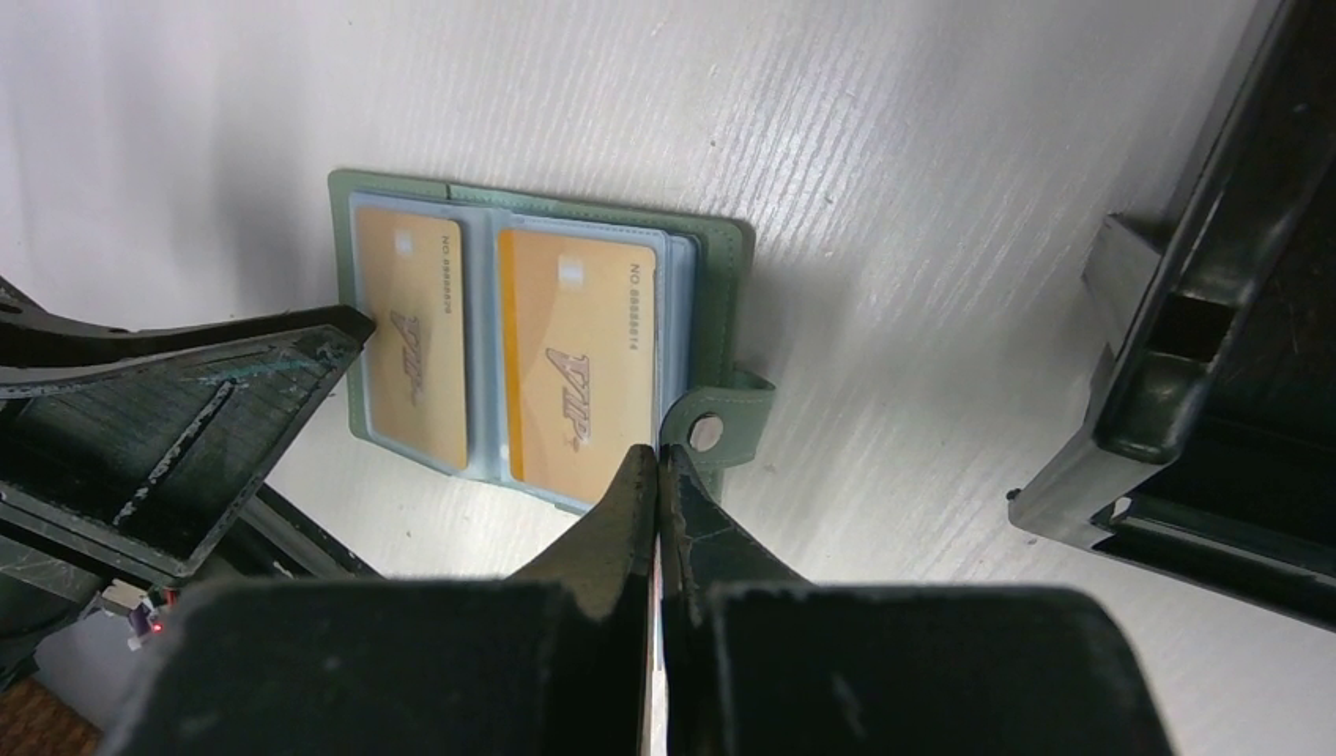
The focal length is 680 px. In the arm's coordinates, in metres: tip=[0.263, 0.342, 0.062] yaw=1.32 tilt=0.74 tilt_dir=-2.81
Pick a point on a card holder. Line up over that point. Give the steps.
Card holder: at (711, 400)
Where the gripper would land: (714, 413)
Offset right in the picture ≈ 0.000 m
Offset up in the picture ≈ 0.003 m
Picture right, in the arm's axes = (cos(yaw), sin(yaw)) = (cos(1.32), sin(1.32)) = (0.248, 0.969)
Picture up, in the arm's axes = (-sin(yaw), cos(yaw)) = (-0.969, 0.248)
Move = offset right × picture right + offset up × picture up = 0.000 × (0.248, 0.969) + 0.003 × (-0.969, 0.248) = (-0.003, 0.001) m
Target = tip + move = (0.263, 0.342) + (-0.003, 0.001) = (0.260, 0.343) m
Distance to move = √((-0.003)² + 0.001²) = 0.003 m
Lined up before the move (within 0.02 m)? 0.003 < 0.02, so yes
